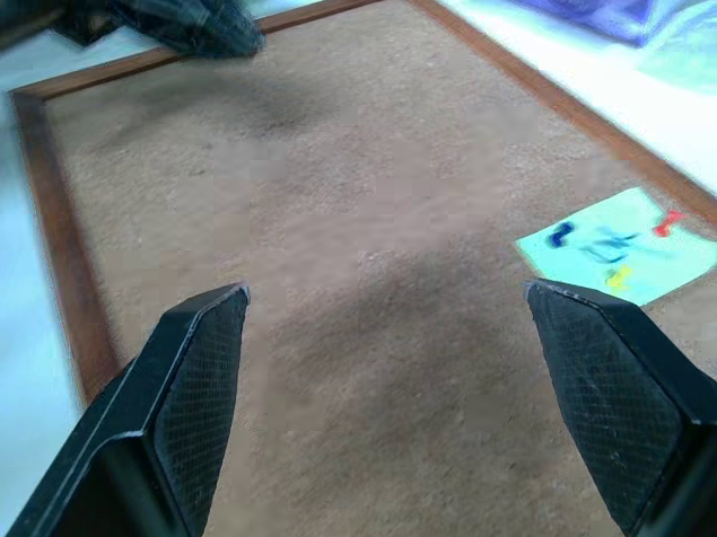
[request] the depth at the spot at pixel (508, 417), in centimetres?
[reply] About 16 centimetres.
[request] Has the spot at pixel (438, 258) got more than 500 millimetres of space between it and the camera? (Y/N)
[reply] N.
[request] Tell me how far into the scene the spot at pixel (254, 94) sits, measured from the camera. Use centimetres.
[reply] About 27 centimetres.
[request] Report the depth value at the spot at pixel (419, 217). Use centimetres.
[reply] About 22 centimetres.
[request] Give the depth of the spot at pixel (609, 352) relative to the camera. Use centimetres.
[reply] About 7 centimetres.
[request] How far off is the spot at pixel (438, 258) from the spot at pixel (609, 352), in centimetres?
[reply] About 13 centimetres.
